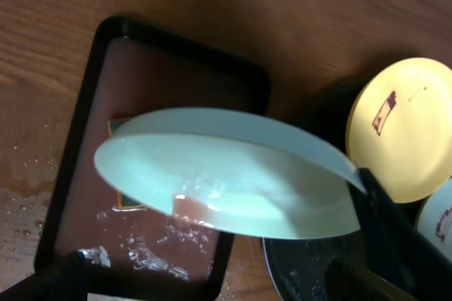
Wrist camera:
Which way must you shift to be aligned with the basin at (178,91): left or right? left
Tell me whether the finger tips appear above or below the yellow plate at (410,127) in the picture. below
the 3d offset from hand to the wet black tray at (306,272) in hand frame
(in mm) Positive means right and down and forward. (+126, +218, +207)
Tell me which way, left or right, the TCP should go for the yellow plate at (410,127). right
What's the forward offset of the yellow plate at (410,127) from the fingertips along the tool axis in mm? 305
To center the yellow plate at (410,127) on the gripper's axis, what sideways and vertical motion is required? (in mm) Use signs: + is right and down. (+272, +56)
